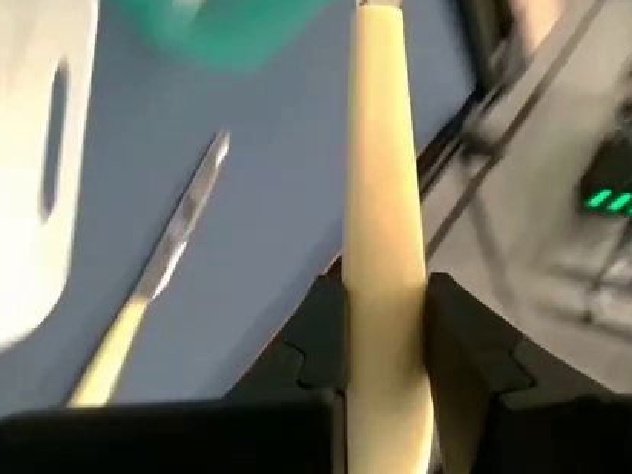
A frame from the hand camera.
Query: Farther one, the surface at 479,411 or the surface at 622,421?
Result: surface at 479,411
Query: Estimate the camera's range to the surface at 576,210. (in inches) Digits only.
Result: 127.8
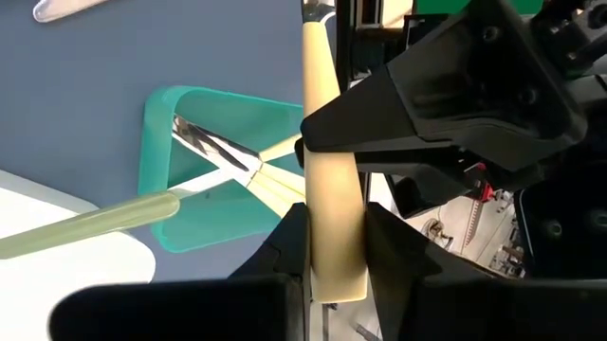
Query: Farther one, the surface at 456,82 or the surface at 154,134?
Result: surface at 154,134
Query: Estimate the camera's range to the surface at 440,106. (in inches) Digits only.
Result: 4.2
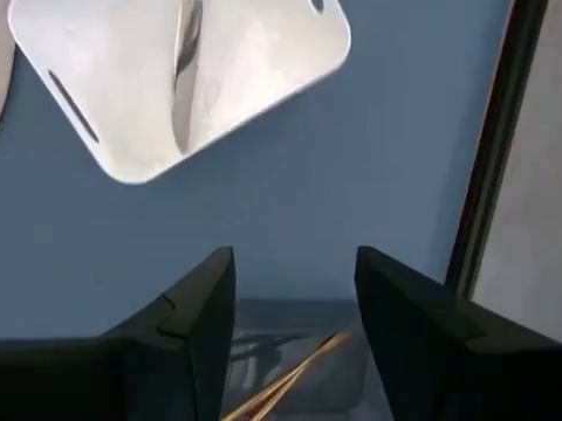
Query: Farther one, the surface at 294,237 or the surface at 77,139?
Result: surface at 294,237
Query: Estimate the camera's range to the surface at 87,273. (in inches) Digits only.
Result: 12.9
